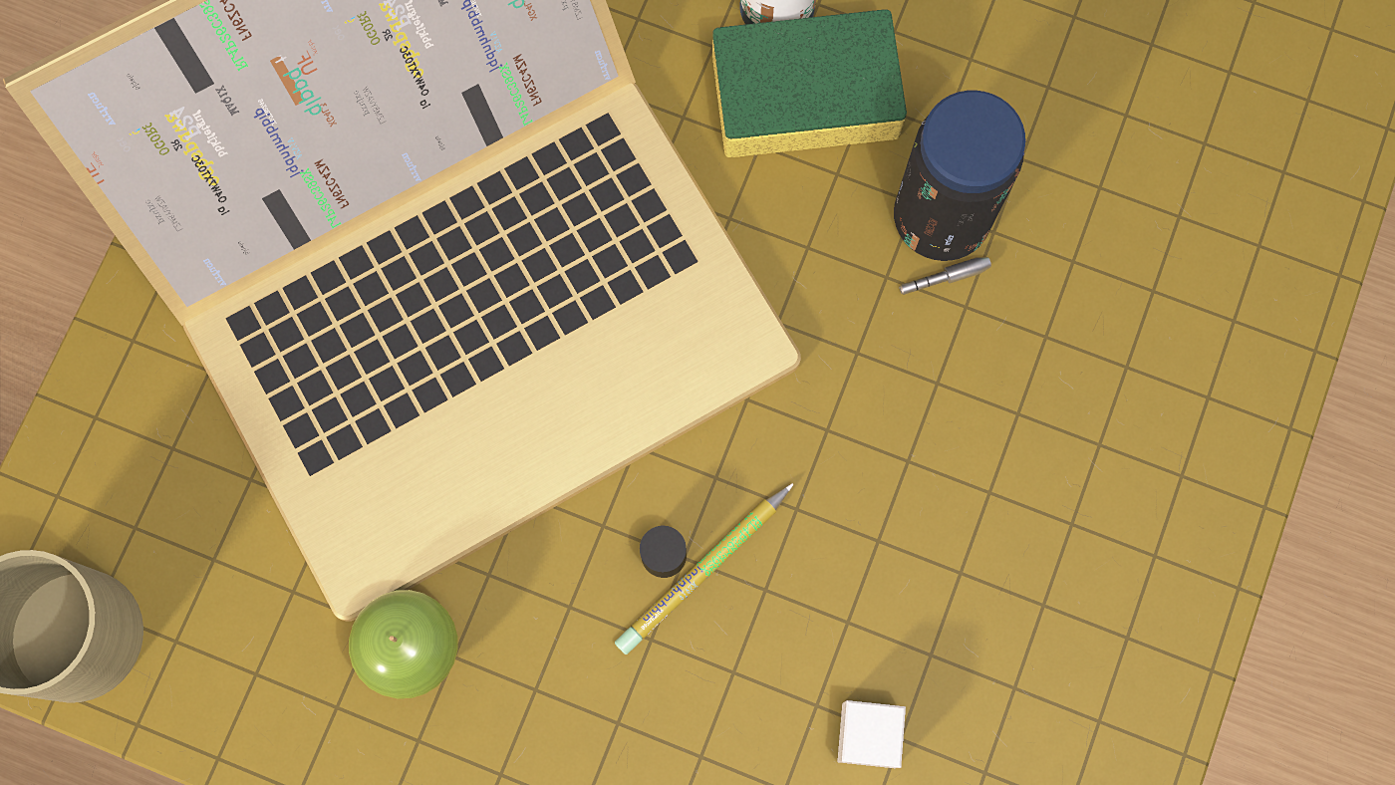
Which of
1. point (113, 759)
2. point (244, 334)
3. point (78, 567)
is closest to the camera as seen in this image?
point (78, 567)

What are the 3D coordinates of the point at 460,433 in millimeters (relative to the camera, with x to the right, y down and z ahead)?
(-140, 24, 1006)

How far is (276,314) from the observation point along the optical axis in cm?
102.3

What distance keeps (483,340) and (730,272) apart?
154 mm

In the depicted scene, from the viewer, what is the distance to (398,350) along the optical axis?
101.7 centimetres

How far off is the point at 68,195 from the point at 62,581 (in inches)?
33.52

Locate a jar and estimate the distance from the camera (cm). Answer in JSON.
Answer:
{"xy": [959, 174], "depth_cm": 91.6}

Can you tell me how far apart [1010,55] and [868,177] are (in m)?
0.123

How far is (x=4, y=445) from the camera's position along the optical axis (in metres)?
1.680

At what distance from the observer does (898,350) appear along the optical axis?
1.030m

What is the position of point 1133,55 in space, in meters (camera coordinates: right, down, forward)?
(0.274, -0.212, 1.073)

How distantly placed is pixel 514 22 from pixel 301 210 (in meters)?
0.168

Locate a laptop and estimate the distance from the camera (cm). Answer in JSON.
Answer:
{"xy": [413, 256], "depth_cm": 103.1}

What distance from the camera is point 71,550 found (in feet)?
3.292

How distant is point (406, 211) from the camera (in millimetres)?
1038

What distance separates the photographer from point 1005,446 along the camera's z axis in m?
1.016

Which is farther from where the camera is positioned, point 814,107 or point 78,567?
point 814,107

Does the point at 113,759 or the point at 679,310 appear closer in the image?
the point at 679,310

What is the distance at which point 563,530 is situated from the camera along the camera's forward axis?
1.005m
